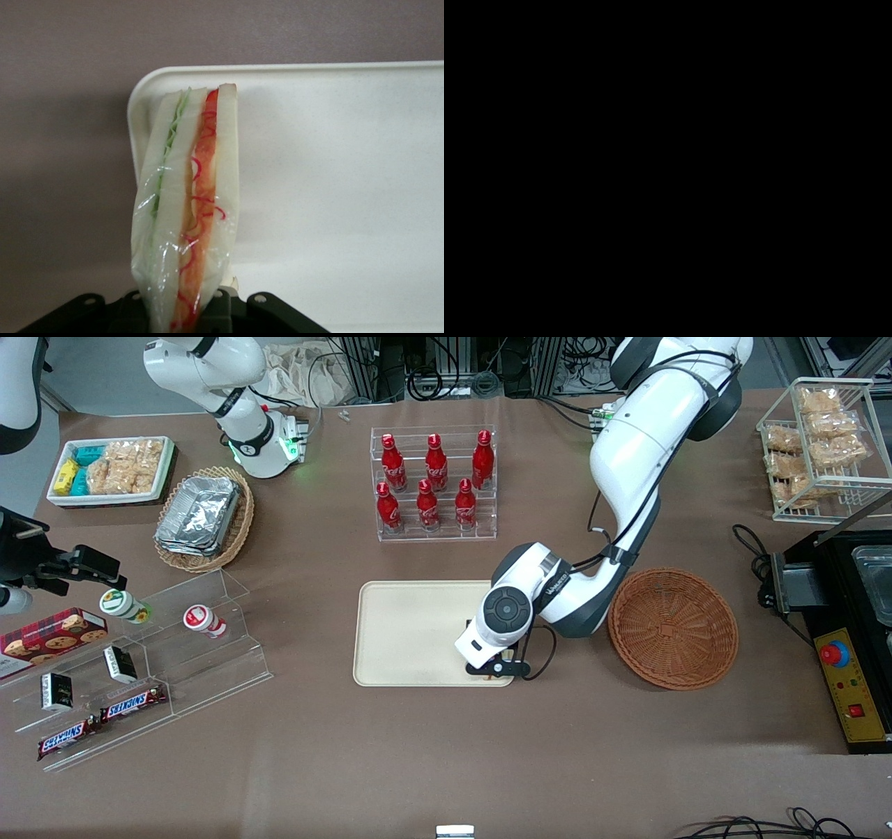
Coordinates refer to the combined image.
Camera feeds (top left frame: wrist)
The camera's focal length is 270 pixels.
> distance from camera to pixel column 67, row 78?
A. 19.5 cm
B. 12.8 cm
A
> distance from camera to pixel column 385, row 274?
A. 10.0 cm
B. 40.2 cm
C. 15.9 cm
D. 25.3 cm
D
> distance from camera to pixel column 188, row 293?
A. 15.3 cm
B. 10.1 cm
B
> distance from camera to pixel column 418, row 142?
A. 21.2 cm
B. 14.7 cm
A
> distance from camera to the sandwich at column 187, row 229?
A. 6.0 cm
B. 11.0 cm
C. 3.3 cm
B
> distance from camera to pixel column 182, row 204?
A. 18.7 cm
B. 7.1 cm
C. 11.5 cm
C
